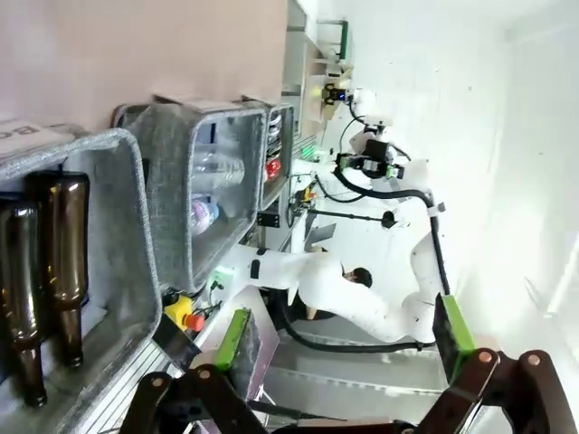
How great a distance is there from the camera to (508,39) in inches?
113.59

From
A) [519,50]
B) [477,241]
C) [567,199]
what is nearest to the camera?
[567,199]

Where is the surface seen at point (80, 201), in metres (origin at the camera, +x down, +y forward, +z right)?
(-0.018, 0.244, -0.181)

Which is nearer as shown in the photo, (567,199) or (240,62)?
(240,62)

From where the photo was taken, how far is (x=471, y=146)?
3.491m

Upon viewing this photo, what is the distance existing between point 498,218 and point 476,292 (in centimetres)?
100.0

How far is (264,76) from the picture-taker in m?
0.836

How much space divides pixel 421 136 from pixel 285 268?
10.738 feet

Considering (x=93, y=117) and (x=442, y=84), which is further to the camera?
(x=442, y=84)

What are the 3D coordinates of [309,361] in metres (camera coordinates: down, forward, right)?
(2.018, 4.460, 0.297)

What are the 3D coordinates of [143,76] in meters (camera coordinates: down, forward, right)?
(-0.188, 0.367, -0.189)

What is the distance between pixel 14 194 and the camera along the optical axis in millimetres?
210

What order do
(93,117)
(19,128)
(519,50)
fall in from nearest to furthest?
(19,128)
(93,117)
(519,50)

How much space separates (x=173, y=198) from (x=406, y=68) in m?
3.802

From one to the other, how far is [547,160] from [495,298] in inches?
69.29

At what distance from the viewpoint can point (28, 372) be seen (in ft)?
0.669

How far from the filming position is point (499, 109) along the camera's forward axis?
3.245 metres

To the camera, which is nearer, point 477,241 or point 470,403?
point 470,403

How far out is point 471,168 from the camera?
3586 mm

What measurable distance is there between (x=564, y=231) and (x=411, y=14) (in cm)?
290.9

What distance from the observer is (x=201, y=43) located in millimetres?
483

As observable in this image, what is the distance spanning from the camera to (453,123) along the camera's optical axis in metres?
3.464

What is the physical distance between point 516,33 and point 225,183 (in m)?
4.259
